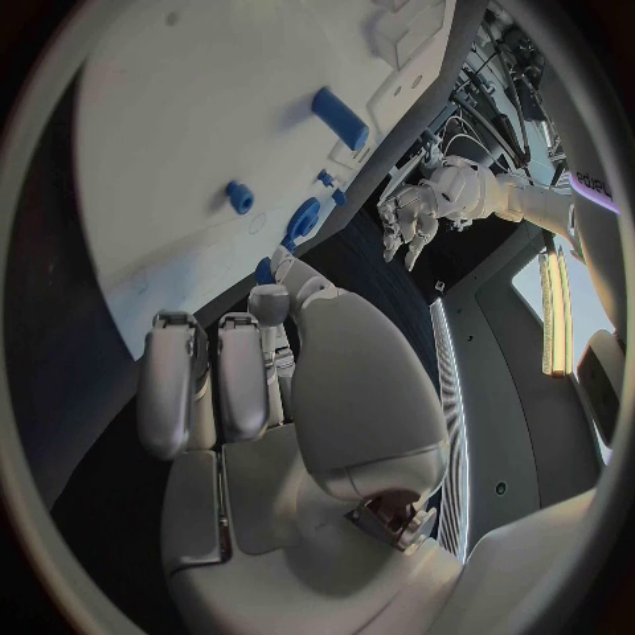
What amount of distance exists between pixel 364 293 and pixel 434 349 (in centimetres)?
147.1

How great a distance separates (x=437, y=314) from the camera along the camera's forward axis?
2.548 m

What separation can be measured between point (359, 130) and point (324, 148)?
9.7 cm

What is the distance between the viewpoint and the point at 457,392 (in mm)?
1465

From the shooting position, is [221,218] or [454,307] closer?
[221,218]

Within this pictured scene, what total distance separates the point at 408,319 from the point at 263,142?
2.005 m

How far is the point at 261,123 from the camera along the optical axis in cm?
6.9

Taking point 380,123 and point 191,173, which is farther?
point 380,123

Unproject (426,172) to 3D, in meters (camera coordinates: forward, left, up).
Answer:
(1.326, -1.125, 1.143)

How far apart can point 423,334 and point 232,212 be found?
2.370 metres

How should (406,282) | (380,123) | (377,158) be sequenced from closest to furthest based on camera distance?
(380,123) < (377,158) < (406,282)

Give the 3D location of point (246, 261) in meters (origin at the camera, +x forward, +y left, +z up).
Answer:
(0.214, 0.083, 0.057)

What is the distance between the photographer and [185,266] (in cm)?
11.8

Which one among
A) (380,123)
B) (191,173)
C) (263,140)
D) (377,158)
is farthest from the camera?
(377,158)

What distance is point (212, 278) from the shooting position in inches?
6.57

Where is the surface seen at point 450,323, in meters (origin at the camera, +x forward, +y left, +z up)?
(2.192, -2.054, -0.074)

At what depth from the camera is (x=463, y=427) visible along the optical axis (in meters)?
1.176

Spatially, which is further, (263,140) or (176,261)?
(176,261)

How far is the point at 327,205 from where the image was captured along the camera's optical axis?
319 mm

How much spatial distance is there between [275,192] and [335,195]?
184 mm

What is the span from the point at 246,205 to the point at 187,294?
3.90 inches

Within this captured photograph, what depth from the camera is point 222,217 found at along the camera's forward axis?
0.102m

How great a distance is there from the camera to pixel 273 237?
0.230 metres
